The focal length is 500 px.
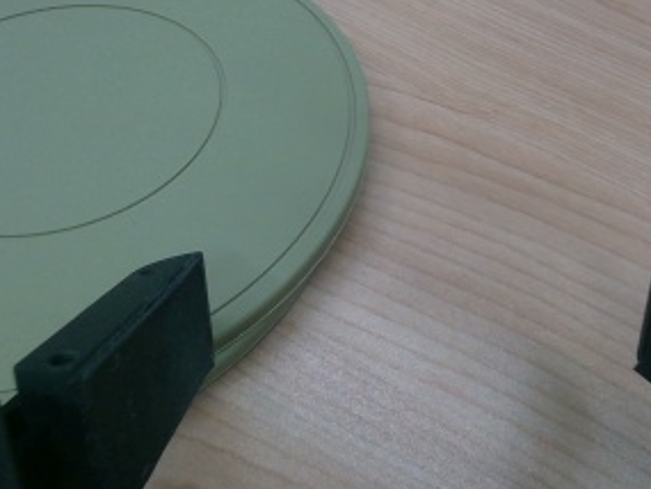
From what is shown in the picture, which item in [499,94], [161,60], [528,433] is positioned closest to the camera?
[528,433]

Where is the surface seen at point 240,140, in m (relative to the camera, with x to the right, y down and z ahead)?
(-0.019, -0.024, 0.117)

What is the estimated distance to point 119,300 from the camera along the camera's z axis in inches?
2.91

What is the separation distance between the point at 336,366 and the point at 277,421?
1.8 cm

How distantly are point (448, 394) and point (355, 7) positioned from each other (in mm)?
143

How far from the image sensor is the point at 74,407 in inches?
2.27

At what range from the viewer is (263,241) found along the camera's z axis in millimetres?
102

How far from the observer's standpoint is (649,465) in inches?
4.06

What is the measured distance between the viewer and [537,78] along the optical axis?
0.164 meters

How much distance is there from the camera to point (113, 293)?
76 mm

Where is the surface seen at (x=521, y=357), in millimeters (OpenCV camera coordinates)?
(48, 28, 116)

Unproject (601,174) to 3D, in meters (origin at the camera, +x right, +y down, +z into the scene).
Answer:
(0.084, -0.021, 0.143)

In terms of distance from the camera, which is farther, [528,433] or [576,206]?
[576,206]

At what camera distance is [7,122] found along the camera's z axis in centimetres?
11.8

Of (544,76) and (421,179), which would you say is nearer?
(421,179)

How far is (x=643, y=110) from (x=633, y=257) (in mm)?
60

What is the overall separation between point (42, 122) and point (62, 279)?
42 mm

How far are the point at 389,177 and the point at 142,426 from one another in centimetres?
9.6

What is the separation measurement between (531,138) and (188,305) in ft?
0.388

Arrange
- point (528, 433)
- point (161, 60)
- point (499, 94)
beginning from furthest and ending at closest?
point (499, 94) > point (161, 60) > point (528, 433)

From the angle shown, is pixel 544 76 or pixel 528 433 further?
pixel 544 76

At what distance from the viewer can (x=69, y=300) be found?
97 millimetres

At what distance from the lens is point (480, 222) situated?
0.443 ft
